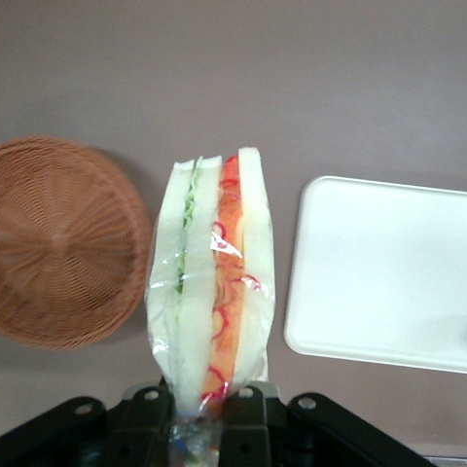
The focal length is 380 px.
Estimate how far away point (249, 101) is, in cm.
52.2
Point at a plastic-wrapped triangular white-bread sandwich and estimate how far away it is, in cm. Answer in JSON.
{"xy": [209, 292], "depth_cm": 13.0}
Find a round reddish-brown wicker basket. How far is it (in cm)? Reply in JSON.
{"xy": [48, 231], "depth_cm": 55.3}
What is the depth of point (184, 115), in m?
0.529
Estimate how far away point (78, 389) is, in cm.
60.3
